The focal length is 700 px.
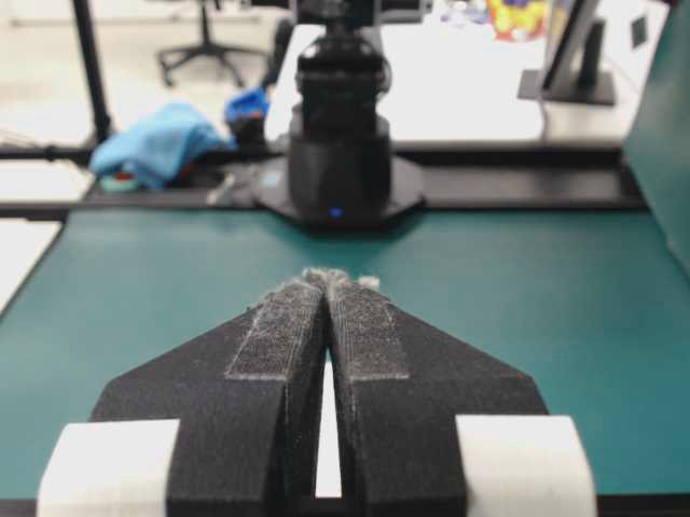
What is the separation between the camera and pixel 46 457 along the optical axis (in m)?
0.50

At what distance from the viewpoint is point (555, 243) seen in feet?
2.51

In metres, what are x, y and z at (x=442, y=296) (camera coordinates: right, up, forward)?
(0.098, -0.027, 0.676)

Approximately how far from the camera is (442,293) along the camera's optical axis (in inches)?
26.76

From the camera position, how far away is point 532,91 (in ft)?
4.16

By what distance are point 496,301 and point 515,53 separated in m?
0.97

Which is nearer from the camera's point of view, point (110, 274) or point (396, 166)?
point (110, 274)

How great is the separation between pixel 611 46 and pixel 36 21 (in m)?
3.82

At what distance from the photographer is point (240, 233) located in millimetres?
778

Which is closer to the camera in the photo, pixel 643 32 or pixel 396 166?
pixel 396 166

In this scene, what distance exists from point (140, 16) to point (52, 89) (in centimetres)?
117.2

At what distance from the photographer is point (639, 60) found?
135.4cm

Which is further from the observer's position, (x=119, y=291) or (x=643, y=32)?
(x=643, y=32)

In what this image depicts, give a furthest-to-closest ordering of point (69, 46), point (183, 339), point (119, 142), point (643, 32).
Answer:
point (69, 46)
point (643, 32)
point (119, 142)
point (183, 339)

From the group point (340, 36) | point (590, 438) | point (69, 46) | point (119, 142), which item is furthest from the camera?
point (69, 46)

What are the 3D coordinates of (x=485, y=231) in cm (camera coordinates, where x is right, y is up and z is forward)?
(16.3, 4.2, 78.9)

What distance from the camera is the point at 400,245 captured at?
758 millimetres

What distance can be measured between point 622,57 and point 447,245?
0.91m

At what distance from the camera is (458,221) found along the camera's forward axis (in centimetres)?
80.6

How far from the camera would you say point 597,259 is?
738 millimetres

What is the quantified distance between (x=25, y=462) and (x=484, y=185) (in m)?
0.61

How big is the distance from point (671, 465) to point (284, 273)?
0.39m

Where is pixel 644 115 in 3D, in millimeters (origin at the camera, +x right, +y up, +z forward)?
(372, 188, 858)
